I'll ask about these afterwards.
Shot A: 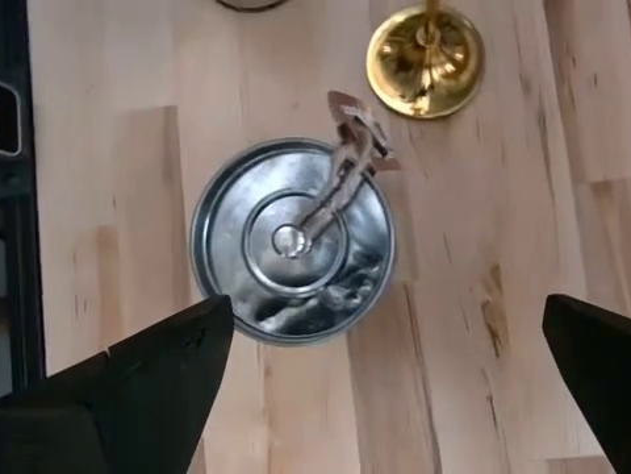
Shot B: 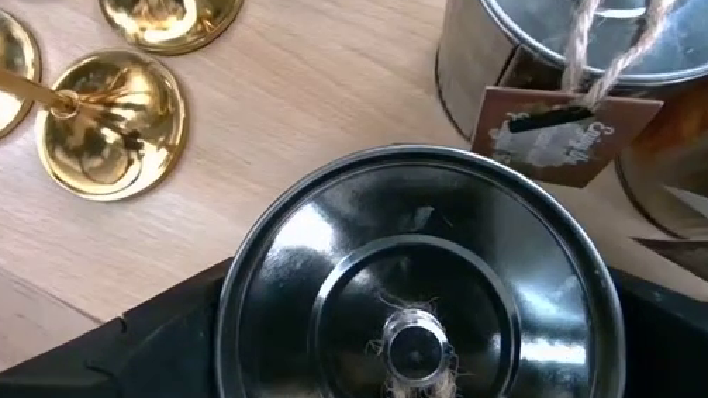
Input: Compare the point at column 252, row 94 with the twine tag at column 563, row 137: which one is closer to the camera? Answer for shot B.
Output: The twine tag at column 563, row 137.
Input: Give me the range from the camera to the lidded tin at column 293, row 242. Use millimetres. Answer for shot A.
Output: 154 millimetres.
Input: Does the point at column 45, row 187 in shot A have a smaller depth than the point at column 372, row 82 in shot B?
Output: No.
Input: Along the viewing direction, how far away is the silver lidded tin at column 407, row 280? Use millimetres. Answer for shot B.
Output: 84 millimetres.
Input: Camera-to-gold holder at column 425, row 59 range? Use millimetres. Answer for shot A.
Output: 230 millimetres.
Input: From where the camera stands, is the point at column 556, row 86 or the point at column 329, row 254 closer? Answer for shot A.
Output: The point at column 329, row 254.
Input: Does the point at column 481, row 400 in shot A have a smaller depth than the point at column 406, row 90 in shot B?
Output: No.
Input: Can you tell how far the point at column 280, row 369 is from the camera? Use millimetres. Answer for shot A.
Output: 244 millimetres.
